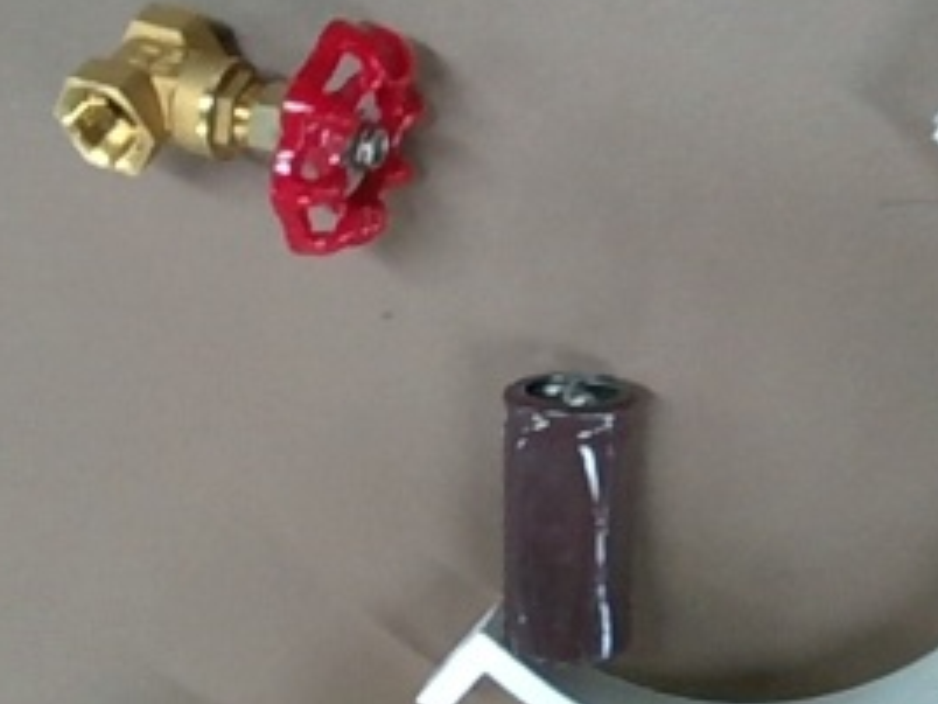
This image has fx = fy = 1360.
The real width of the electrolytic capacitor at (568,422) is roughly 29 millimeters.
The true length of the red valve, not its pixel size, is 48 millimeters.
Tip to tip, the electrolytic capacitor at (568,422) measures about 65 millimeters.
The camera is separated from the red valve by 276 millimeters.
